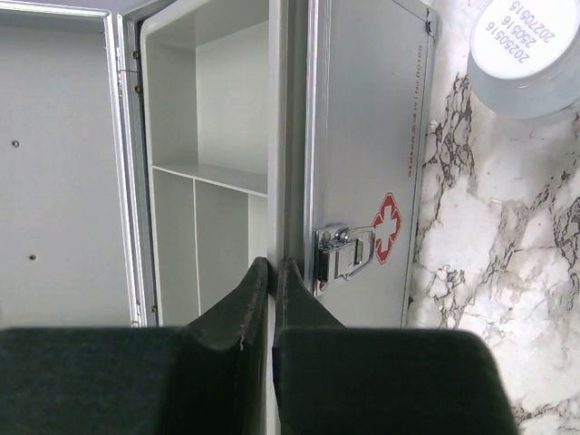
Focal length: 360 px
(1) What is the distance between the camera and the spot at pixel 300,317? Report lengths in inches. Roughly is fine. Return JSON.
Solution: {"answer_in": 3}
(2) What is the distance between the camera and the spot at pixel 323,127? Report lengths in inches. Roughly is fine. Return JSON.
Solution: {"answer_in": 6}
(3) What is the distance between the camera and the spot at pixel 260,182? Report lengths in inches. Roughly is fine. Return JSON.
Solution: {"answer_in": 7}
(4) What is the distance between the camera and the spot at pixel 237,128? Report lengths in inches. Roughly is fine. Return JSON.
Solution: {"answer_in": 8}
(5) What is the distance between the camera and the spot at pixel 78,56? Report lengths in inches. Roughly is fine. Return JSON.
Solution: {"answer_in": 10}
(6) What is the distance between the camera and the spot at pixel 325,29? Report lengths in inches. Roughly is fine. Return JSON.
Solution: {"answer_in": 5}
